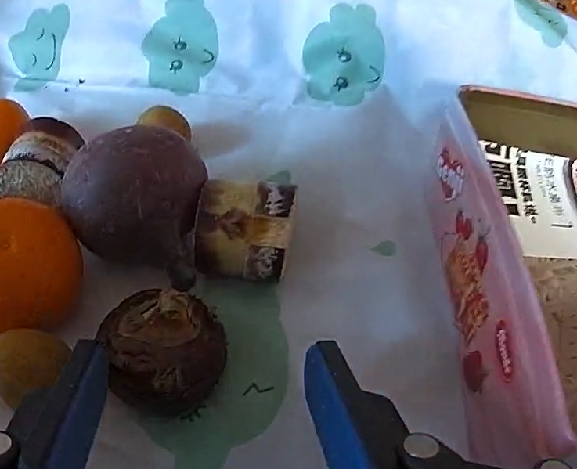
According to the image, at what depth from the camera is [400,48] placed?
0.778 ft

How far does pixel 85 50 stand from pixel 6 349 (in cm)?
20.8

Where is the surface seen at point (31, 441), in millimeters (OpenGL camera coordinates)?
(-42, -36, -68)

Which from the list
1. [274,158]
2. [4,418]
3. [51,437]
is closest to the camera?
[51,437]

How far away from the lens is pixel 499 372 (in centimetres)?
12.1

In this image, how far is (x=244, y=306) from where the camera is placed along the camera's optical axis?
0.519 ft

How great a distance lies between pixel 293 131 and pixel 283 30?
0.065 metres

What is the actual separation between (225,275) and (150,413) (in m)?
0.056

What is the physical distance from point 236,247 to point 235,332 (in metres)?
0.027

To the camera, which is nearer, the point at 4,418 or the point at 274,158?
the point at 4,418

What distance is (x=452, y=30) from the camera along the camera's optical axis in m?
0.231

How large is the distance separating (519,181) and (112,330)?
0.603ft

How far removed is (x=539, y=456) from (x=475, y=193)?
0.282 ft

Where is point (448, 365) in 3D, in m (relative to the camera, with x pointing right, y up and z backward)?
(0.054, -0.043, -0.150)

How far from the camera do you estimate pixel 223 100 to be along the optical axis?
245mm

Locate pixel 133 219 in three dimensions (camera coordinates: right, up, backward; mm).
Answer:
(-47, 5, -142)

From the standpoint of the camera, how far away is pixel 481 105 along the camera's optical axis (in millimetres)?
189

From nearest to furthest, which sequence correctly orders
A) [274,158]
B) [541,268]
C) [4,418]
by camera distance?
[4,418] < [541,268] < [274,158]

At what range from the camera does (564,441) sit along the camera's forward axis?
0.087m

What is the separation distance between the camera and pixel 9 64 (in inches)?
10.37

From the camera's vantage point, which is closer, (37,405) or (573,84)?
(37,405)

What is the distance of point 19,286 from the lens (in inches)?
4.91

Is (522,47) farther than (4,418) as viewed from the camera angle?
Yes
